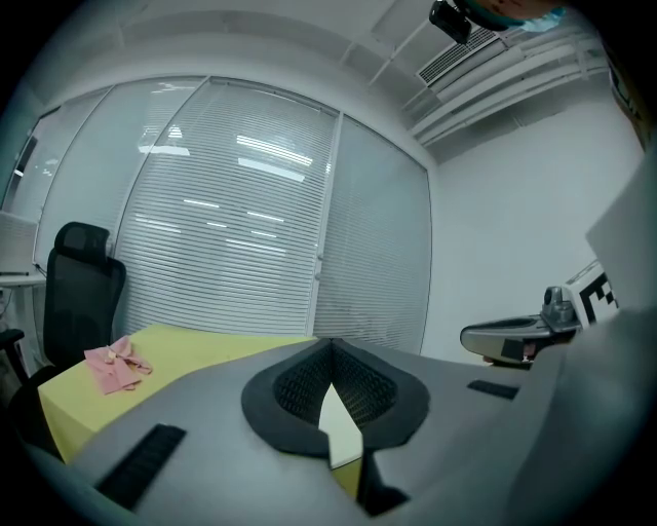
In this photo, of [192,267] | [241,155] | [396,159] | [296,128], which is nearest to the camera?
[192,267]

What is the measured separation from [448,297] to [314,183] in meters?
1.395

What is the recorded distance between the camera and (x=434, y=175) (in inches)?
56.91

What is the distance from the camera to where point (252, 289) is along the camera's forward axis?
0.663 metres

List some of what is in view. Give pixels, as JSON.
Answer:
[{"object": "notebook", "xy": [341, 426]}]

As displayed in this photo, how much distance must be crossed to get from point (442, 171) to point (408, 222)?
1082 mm

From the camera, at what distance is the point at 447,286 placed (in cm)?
118.1

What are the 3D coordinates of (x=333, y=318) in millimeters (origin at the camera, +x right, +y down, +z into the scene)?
(20, 315, 837)

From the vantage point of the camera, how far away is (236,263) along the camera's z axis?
25.22 inches

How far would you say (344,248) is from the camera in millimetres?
895

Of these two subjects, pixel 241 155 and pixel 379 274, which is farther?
pixel 379 274

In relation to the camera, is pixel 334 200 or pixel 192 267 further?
pixel 334 200

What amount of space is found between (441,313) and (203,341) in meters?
1.630

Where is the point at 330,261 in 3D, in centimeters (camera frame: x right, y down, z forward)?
(0.3, -0.8, 85.2)

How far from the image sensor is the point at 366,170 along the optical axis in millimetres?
1018

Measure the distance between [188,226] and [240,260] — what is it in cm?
29.8

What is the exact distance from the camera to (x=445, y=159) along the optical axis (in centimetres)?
141.3

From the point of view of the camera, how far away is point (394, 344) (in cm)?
103.2
